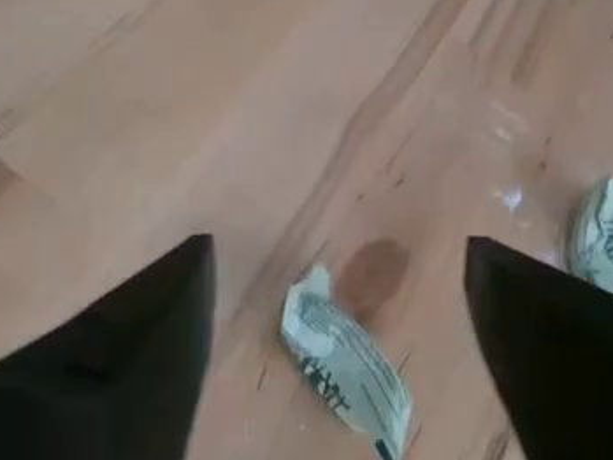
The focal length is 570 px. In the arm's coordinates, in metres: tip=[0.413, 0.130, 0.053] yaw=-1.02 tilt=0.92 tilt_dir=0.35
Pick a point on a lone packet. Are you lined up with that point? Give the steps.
Lone packet: pixel (341, 366)
Spot straight below the gripper: (278, 329)
Offset right in the image ≈ 0.015 m
Offset up in the image ≈ -0.009 m
Image right, in the arm's axes = (cos(yaw), sin(yaw)) = (cos(-1.02), sin(-1.02)) = (0.523, -0.852)
Image up, in the arm's axes = (-sin(yaw), cos(yaw)) = (0.852, 0.523)
Move = offset right * image right + offset up * image up = 0.015 * (0.523, -0.852) + (-0.009) * (0.852, 0.523) = (0.000, -0.017) m
New position = tip + move = (0.413, 0.130) + (0.000, -0.017) = (0.413, 0.113) m
Length of the move = sqrt(0.000^2 + (-0.017)^2) = 0.017 m
Lined up (within 0.02 m)? 0.017 < 0.02, so yes
